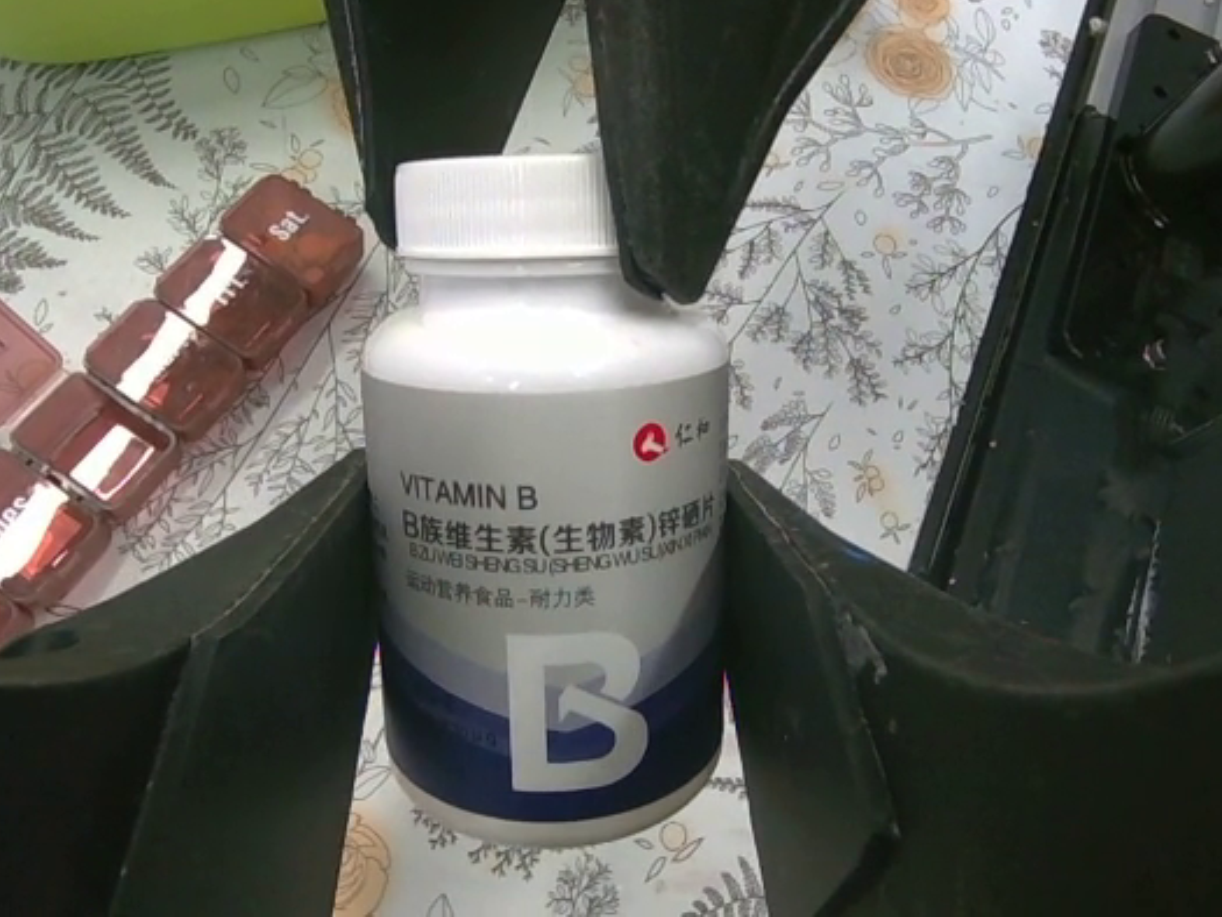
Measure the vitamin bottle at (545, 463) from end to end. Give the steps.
Actual size ~ 8.3 cm
Endpoints: (545, 157), (545, 843)
Size in the image = 843 - 157 = 686 px
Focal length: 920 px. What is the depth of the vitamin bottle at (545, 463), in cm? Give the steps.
Depth = focal length * actual size / size in the image = 920 * 8.3 / 686 = 11.1 cm
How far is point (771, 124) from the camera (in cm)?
11.2
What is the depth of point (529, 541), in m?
0.104
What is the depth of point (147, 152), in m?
0.316
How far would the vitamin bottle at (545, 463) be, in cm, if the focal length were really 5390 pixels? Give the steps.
Depth = focal length * actual size / size in the image = 5390 * 8.3 / 686 = 65.2 cm
